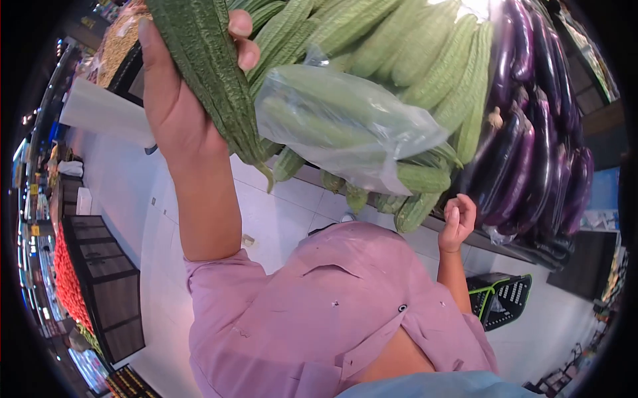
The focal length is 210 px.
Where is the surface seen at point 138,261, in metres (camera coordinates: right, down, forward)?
(-2.065, 0.672, 1.485)

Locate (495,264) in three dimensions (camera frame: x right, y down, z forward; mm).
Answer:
(1341, 491, 1120)

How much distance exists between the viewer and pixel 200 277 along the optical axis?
21.3 centimetres

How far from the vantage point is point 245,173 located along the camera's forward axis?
4.444ft

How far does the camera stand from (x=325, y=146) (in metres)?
0.25

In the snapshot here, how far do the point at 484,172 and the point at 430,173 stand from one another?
19.0cm

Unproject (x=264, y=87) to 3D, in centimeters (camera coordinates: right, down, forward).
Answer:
(-9.5, -18.0, 27.9)

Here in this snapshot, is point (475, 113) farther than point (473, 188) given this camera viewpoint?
No

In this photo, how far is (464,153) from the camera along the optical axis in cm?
30.0

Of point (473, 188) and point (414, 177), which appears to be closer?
point (414, 177)

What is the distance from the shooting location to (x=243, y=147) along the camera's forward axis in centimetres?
13.3

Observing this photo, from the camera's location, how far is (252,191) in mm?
1372

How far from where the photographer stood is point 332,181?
15.15 inches

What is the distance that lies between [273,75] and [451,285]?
0.52 metres

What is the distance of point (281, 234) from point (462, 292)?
1.22 metres

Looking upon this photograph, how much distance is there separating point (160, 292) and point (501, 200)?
8.513ft

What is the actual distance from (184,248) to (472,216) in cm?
47.1

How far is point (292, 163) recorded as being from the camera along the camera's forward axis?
391 mm

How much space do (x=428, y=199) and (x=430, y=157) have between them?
0.10 metres

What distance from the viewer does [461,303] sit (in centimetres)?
32.8
